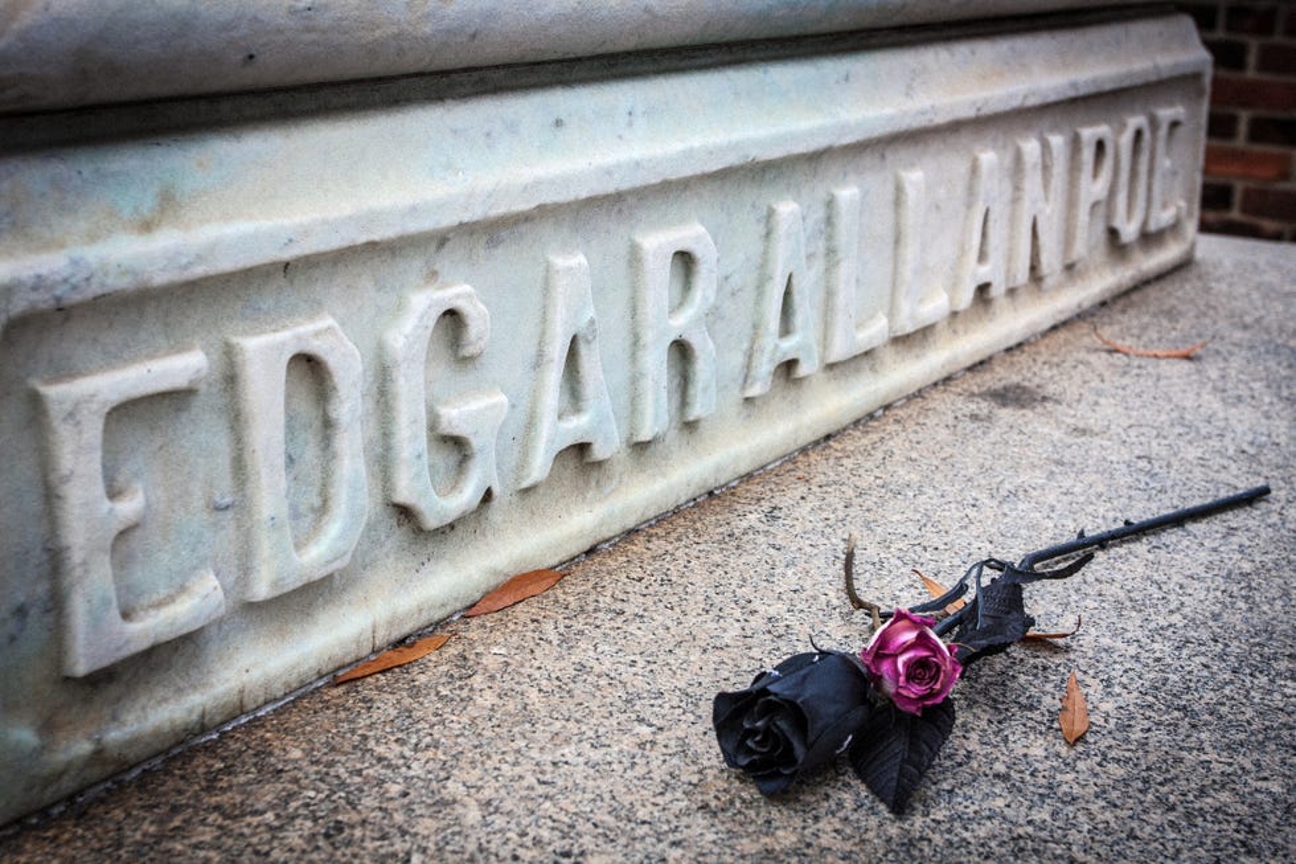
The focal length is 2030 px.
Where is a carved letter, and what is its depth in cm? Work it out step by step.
Pixel: (110, 516)
Endpoints: (102, 373), (115, 662)
Size in pixels = sqrt((115 - 102)^2 + (662 - 373)^2) = 289 px
Physical size: about 11.1 cm
Distance = focal length * physical size / size in pixels = 2030 * 11.1 / 289 = 78.0 cm
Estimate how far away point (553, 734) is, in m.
0.849
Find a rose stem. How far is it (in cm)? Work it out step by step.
Pixel: (1139, 527)
Endpoints: (1017, 564), (1268, 490)
Size in pixels = sqrt((1268 - 1017)^2 + (564 - 490)^2) = 262 px
Physical size: about 13.3 cm
Distance = focal length * physical size / size in pixels = 2030 * 13.3 / 262 = 103.0 cm
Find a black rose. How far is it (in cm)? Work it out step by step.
Pixel: (792, 717)
Endpoints: (725, 758), (865, 672)
Size in pixels = sqrt((865 - 725)^2 + (758 - 672)^2) = 164 px
Physical size: about 6.6 cm
Distance = focal length * physical size / size in pixels = 2030 * 6.6 / 164 = 81.7 cm
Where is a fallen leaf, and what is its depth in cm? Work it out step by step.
Pixel: (394, 658)
Endpoints: (333, 682), (448, 637)
Size in pixels = sqrt((448 - 333)^2 + (682 - 637)^2) = 123 px
Physical size: about 5.5 cm
Distance = focal length * physical size / size in pixels = 2030 * 5.5 / 123 = 90.8 cm
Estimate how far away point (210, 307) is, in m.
0.810
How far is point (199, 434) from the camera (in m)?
0.815
